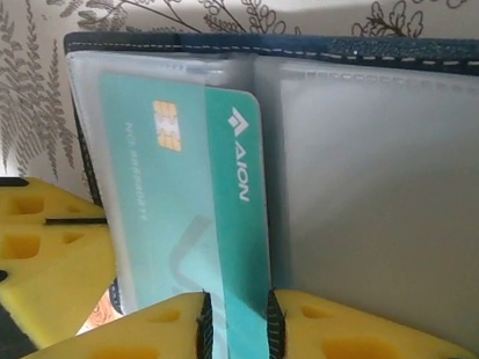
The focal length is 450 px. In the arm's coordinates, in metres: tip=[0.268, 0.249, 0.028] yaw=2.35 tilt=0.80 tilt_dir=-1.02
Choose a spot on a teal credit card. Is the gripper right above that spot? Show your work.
Teal credit card: at (183, 140)
Where the gripper would land: (257, 301)
Offset right in the picture: about -0.018 m
Offset up in the picture: about 0.033 m
Picture right, in the arm's axes = (cos(yaw), sin(yaw)) = (cos(2.35), sin(2.35)) = (-0.703, 0.711)
Picture up, in the arm's axes = (-sin(yaw), cos(yaw)) = (-0.711, -0.703)
Move = offset right * picture right + offset up * picture up = -0.018 * (-0.703, 0.711) + 0.033 * (-0.711, -0.703) = (-0.011, -0.036) m
Goal = tip + move = (0.268, 0.249) + (-0.011, -0.036) = (0.257, 0.213) m
Length of the move = sqrt((-0.011)^2 + (-0.036)^2) = 0.038 m
Lined up (within 0.02 m)? 0.038 >= 0.02, so no
